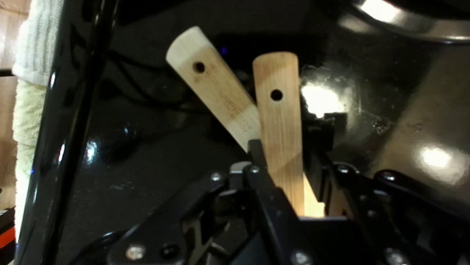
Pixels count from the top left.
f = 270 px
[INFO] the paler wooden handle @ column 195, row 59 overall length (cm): 7.1
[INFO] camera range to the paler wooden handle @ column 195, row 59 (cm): 14.9
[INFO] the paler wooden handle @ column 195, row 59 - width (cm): 2.4
